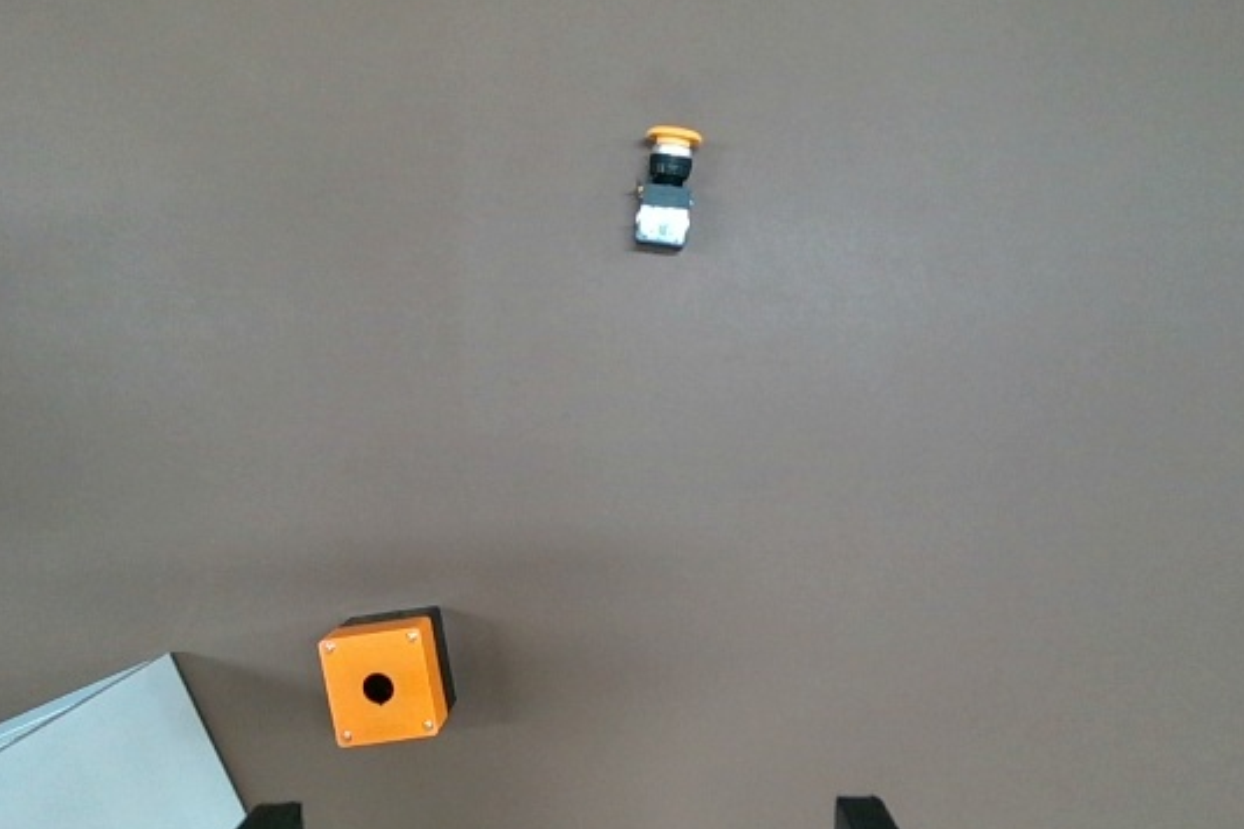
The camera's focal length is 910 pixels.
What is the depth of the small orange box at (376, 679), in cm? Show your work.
Physical span ≈ 8.4 cm
Edge pixels: (326, 687), (448, 669)
Span in the image = √((448 − 326)² + (687 − 669)²) = 123 px
Distance from the camera = focal length × physical span / span in the image = 910 × 8.4 / 123 = 62.1 cm
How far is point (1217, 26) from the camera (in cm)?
61.5
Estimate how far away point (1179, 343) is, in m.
0.64
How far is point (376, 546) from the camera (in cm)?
67.2
